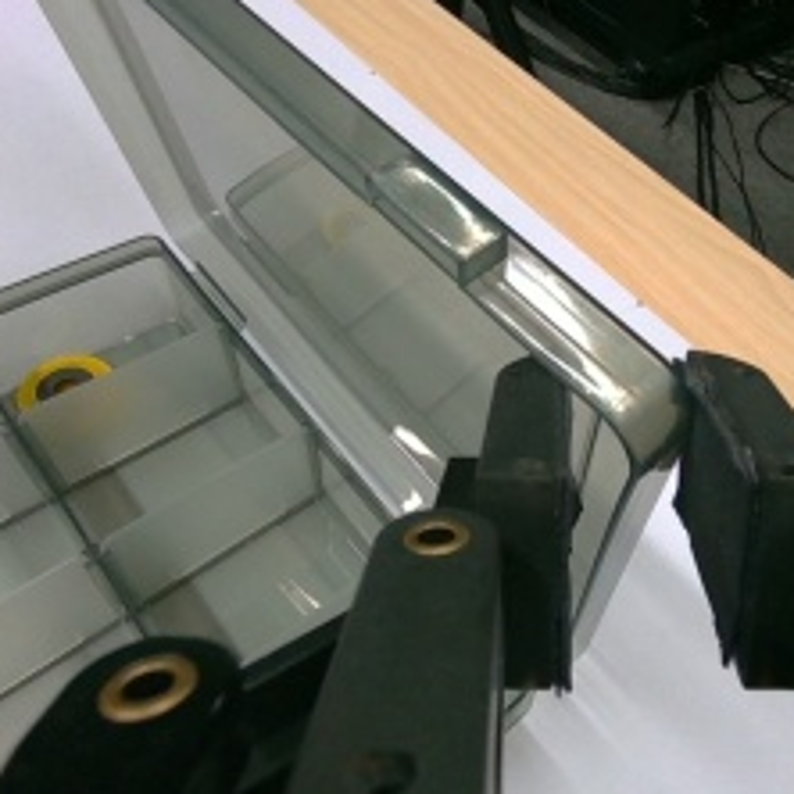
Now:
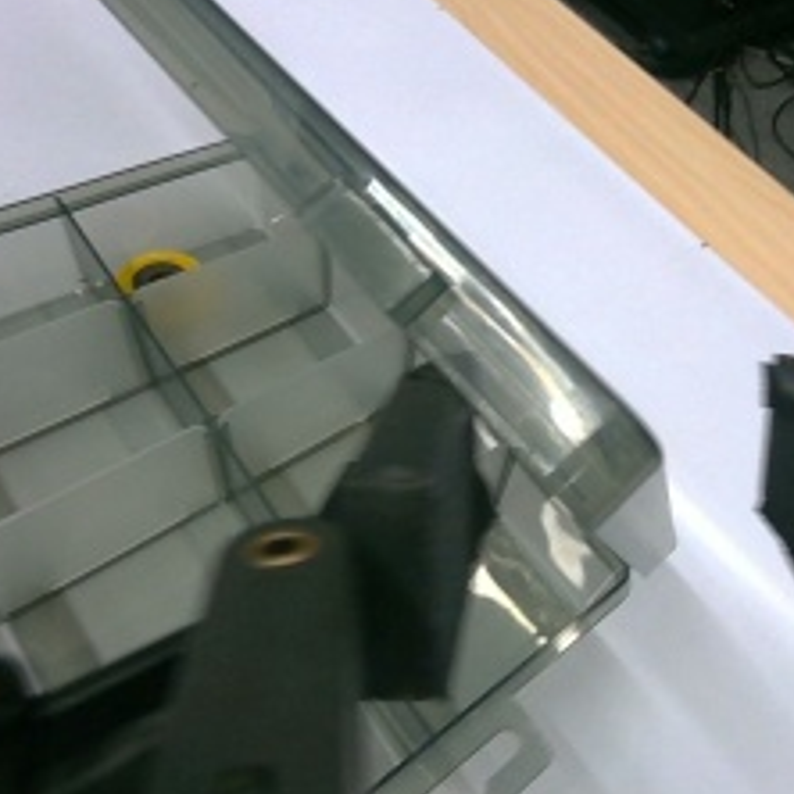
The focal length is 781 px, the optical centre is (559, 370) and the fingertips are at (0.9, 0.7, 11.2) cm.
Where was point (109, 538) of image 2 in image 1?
[1, 670]
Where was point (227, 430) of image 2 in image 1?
[114, 550]
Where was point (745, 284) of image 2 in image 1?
[683, 339]
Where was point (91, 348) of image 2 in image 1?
out of view
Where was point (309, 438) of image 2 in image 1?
[221, 542]
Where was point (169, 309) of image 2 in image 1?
[64, 424]
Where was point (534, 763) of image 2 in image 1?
out of view
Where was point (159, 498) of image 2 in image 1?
[55, 624]
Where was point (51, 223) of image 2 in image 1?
out of view
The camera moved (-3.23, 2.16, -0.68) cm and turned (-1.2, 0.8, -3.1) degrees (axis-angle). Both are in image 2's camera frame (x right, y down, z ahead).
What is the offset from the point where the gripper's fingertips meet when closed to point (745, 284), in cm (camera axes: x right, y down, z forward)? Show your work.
Match in image 1: (683, 339)
Lens distortion: small
With the camera's turn undone = (683, 339) rotated by (1.2, -0.8, 3.1) degrees = (674, 329)
Parallax in x = 674 - 745 = -71 px
Pixels from centre = 674 - 559 = 115 px
Depth = (focal length * move right - pixels from centre * move ahead) / parallax = (781 * (-3.23) - 115 * (-0.68)) / (-71) = (-2522.63 - (-78.2)) / (-71) = -2444.43 / (-71) = 34.4 cm
Right of the camera = (x - centre x) * depth / focal length = (745 - 559) * 34.4 / 781 = 8.2 cm
Down from the camera = (y - centre y) * depth / focal length = (284 - 370) * 34.4 / 781 = -3.8 cm
From the fingertips = (right, down, depth) - fingertips = (8.2, -3.8, 34.4) - (0.9, 0.7, 11.2) = (7.3, -4.5, 23.2) cm
Would the fingertips close on that exact spot? no
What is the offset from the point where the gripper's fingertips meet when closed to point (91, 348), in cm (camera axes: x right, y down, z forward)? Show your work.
Match in image 1: out of view, so can't triangulate
Depth ≈ 21.9 cm
Right of the camera ≈ -13.3 cm
Down from the camera ≈ -0.6 cm
From the fingertips = (right, down, depth) - fingertips = (-13.3, -0.6, 21.9) - (0.9, 0.7, 11.2) = (-14.2, -1.3, 10.7) cm
Would the fingertips close on that exact spot? no
